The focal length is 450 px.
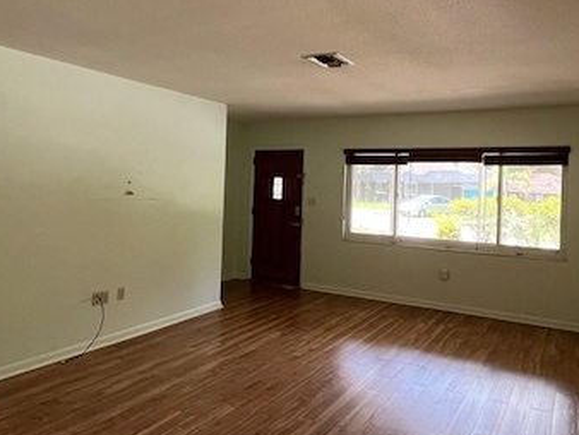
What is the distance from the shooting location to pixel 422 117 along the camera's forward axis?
5459mm

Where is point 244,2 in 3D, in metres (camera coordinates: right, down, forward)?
(-0.22, -1.12, 2.28)

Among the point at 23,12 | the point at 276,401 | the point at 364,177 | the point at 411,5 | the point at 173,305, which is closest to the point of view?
the point at 411,5

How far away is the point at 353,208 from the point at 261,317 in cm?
200

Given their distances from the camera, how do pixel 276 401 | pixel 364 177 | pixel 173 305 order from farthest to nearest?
1. pixel 364 177
2. pixel 173 305
3. pixel 276 401

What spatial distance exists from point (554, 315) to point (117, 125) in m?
4.92

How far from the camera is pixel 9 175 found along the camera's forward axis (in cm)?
359

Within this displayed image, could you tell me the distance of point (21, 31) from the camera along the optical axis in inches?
120

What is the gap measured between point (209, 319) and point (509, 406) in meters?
3.21

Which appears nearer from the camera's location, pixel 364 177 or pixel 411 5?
pixel 411 5

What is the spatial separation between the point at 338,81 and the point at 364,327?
2.61 metres

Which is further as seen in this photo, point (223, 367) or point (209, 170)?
point (209, 170)

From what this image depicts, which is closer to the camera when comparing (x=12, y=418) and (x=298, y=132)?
(x=12, y=418)

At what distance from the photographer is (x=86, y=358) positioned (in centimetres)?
405

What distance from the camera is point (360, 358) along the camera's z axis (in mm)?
3991

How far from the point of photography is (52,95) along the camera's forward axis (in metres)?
3.79

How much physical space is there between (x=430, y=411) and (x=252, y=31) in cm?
276

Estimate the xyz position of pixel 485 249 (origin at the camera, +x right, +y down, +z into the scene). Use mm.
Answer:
(2355, 359, 5118)

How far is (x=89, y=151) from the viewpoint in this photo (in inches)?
161

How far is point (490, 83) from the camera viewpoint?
368cm

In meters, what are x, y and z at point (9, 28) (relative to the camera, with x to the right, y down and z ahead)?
(-1.76, -1.23, 2.99)

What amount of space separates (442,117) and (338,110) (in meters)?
1.31

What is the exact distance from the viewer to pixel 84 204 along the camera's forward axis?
410 centimetres
